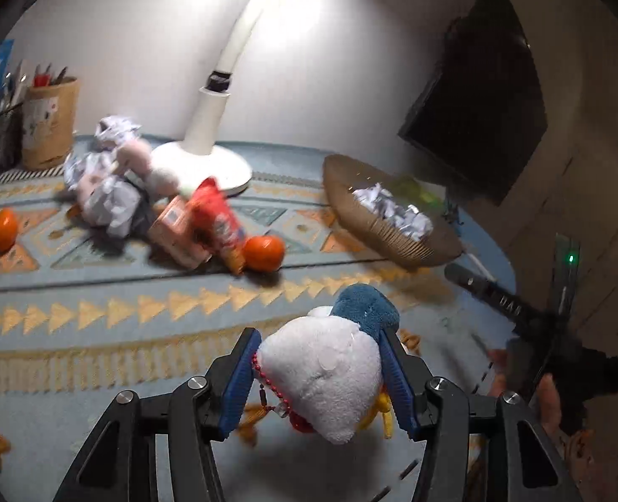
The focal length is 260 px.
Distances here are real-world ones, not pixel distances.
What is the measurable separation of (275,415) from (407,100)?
66.6 centimetres

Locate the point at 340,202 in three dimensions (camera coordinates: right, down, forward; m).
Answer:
(0.040, -0.063, 0.325)

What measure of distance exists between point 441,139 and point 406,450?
2.011 ft

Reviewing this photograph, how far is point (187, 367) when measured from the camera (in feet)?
0.483

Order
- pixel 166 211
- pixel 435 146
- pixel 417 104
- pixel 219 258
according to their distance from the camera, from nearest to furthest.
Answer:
pixel 166 211 → pixel 219 258 → pixel 417 104 → pixel 435 146

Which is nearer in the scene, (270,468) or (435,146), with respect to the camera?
(270,468)

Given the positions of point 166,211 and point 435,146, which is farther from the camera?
point 435,146

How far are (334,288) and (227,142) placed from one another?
1.095 feet

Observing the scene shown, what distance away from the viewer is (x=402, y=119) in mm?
563

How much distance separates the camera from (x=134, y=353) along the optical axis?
0.135 m

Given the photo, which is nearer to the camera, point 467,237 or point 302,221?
point 302,221

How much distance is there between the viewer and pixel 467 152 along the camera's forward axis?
1.959 feet

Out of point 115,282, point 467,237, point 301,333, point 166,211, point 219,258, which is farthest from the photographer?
point 467,237

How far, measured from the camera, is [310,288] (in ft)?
0.856

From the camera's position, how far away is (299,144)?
50.5 centimetres

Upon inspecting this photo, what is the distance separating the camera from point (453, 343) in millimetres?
290

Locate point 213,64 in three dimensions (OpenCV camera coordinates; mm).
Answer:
(-153, -299, 312)

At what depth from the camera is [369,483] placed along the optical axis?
12.4 cm

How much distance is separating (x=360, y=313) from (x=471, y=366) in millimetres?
274

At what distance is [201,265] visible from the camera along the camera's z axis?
22.0 cm

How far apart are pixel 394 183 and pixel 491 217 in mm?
1382

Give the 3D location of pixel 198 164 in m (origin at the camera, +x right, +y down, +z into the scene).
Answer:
(-0.155, -0.122, 0.324)

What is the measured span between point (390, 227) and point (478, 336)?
246mm
